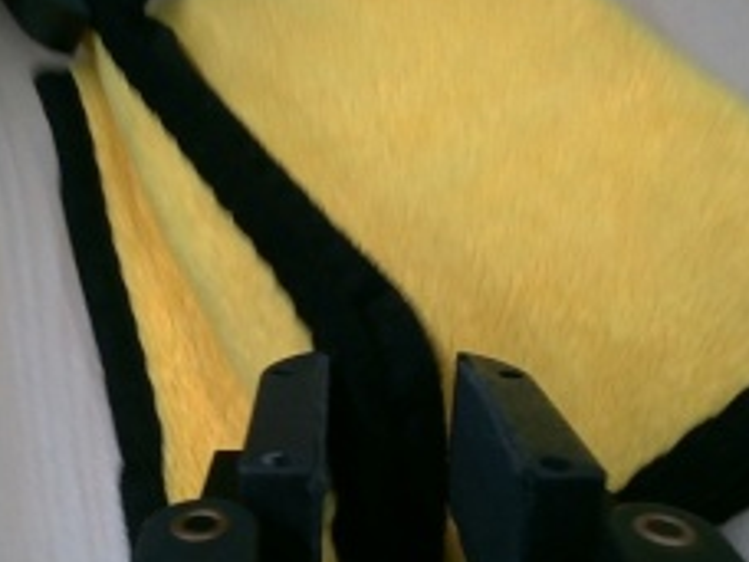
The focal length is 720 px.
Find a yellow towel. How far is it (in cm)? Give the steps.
Location: (566, 202)
Opposite edges: (114, 401), (734, 98)
Span in the image = sqrt((734 - 114)^2 + (401 - 98)^2) = 690 px
True span ≈ 15.7 cm
Depth = focal length * true span / span in the image = 720 * 15.7 / 690 = 16.4 cm
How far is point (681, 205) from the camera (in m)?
0.148
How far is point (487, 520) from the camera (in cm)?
7.9
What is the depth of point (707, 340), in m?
0.123
